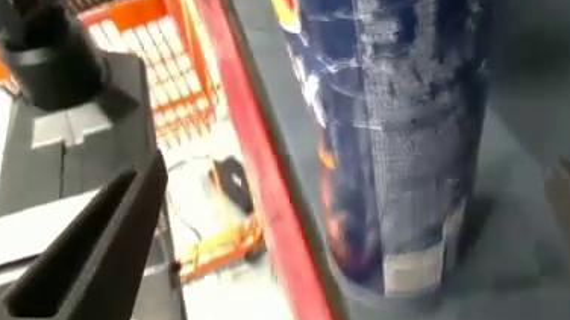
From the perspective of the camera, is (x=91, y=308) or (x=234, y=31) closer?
(x=91, y=308)

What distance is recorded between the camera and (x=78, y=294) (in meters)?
0.08

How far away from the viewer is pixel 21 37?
0.45 m

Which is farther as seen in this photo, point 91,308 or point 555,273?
point 555,273

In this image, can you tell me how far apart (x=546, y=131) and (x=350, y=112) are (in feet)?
0.59

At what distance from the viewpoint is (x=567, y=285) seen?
0.686 feet

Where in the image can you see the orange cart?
(132,44)

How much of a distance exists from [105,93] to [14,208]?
0.466 ft

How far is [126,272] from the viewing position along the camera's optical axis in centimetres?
9.9

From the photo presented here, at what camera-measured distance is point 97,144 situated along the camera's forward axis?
19.38 inches

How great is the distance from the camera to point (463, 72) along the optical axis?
0.12 m

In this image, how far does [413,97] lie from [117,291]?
3.25 inches

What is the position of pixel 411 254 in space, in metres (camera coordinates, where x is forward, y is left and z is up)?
(0.188, -0.049, -0.037)

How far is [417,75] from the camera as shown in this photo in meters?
0.12

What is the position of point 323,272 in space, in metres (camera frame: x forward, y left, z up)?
(0.241, -0.019, -0.055)

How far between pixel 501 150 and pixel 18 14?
38.5cm

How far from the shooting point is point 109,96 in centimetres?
52.3

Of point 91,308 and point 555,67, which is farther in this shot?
point 555,67
